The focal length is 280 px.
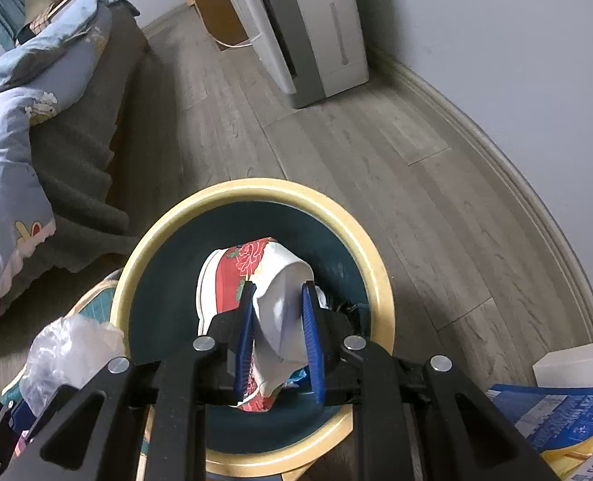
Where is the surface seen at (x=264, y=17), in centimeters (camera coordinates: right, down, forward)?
(-5.8, -45.8, 43.9)

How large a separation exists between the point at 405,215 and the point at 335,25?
17.80 inches

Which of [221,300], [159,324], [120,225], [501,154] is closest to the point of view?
[221,300]

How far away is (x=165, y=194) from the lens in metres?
0.67

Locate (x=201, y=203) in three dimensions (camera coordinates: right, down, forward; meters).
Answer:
(-0.093, -0.036, 0.262)

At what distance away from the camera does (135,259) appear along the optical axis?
254 mm

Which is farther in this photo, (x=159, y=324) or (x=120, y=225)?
(x=120, y=225)

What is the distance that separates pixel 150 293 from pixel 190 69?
3.696 ft

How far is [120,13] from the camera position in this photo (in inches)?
36.60

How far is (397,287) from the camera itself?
0.44 metres

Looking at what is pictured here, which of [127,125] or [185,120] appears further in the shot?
[127,125]

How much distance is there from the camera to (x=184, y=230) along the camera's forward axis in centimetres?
27.3

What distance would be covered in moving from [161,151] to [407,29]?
0.76 metres

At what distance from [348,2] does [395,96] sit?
0.880 ft

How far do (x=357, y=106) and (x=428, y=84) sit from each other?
0.631ft

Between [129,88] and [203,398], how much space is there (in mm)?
1395

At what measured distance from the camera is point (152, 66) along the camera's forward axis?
119.4 centimetres

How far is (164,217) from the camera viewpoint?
265mm

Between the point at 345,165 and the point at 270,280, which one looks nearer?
the point at 270,280

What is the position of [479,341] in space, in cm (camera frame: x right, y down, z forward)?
(29.6, 16.6, 36.0)

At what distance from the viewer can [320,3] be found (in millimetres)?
434

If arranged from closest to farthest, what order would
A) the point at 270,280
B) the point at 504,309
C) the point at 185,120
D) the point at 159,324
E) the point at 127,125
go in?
1. the point at 270,280
2. the point at 159,324
3. the point at 504,309
4. the point at 185,120
5. the point at 127,125

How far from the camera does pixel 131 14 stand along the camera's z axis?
1122 millimetres
